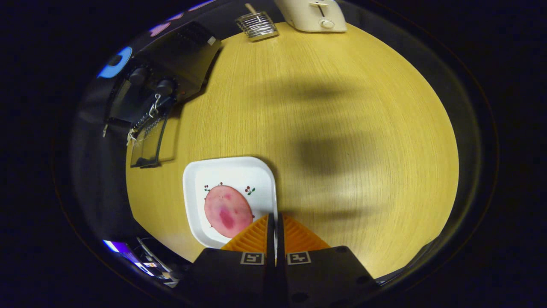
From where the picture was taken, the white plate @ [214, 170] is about 0.182 metres away.
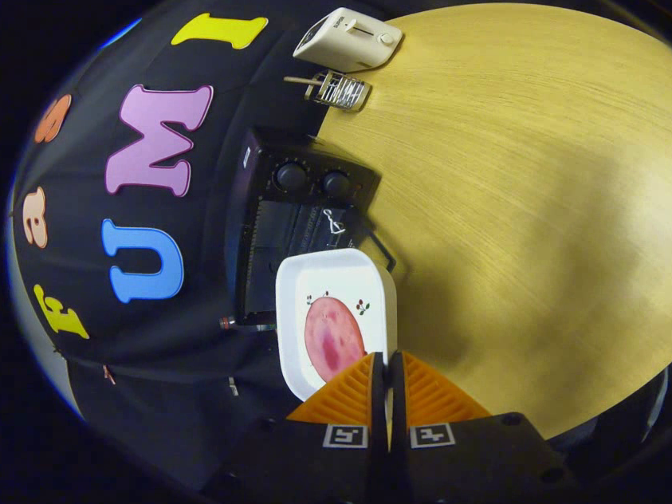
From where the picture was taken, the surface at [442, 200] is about 0.282 metres away.
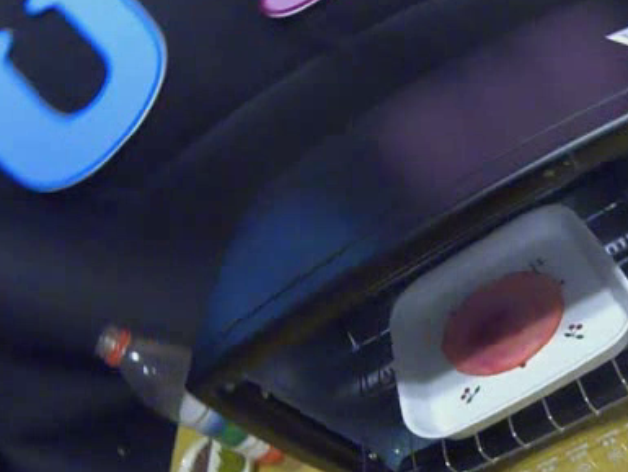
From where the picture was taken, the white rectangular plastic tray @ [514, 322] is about 0.292 metres away.
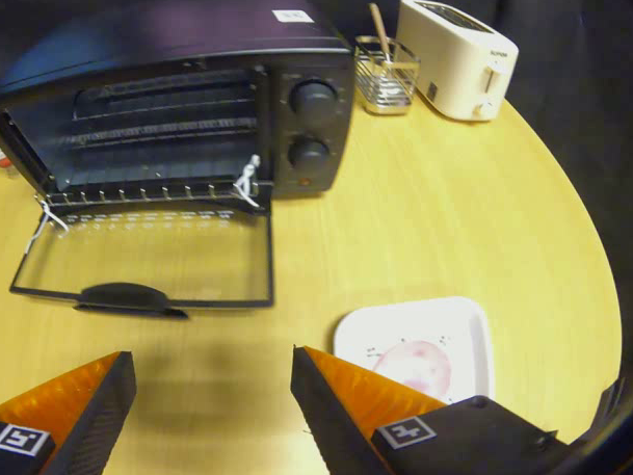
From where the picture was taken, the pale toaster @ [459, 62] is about 0.392 metres away.
